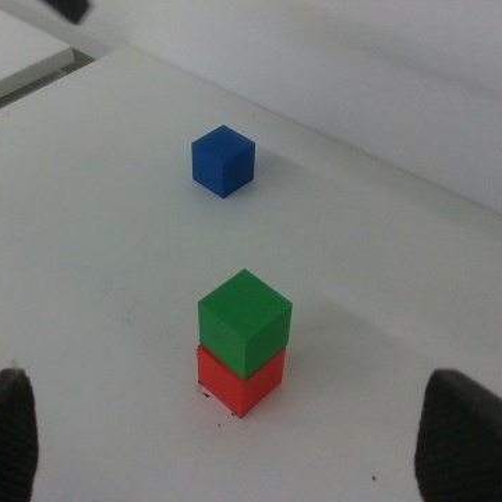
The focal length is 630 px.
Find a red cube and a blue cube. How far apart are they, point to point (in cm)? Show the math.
Red cube: pixel (240, 392), depth ≈ 48.5 cm
Blue cube: pixel (222, 148), depth ≈ 66.1 cm
Gap in the image plane ≈ 21.6 cm
Depth gap = 66.1 − 48.5 = 17.6 cm
Straight-line distance = √(gap in the image plane² + depth gap²) = √(21.6² + 17.6²) = 27.9 cm
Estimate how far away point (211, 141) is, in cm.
67.0
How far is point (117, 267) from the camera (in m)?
0.62
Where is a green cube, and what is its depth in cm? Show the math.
Location: (243, 311)
Edge pixels: (215, 354), (272, 289)
Apparent size = √((272 − 215)² + (354 − 289)²) = 86 px
Real size ≈ 6.5 cm
Distance from the camera = focal length × real size ÷ apparent size = 630 × 6.5 ÷ 86 = 47.6 cm
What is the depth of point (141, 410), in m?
0.52
